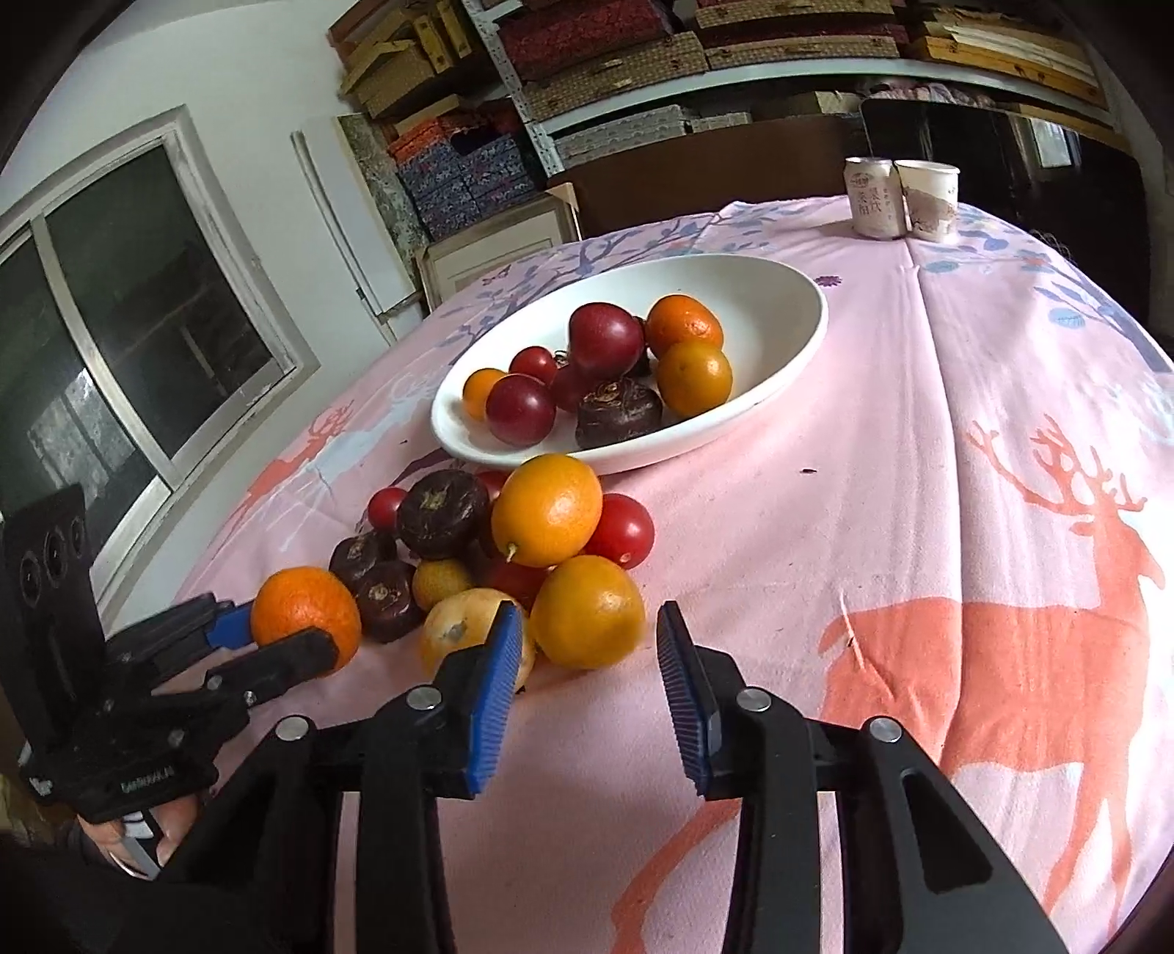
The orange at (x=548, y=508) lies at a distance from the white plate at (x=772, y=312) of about 21.7 cm.
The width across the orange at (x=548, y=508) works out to 3.3 cm.
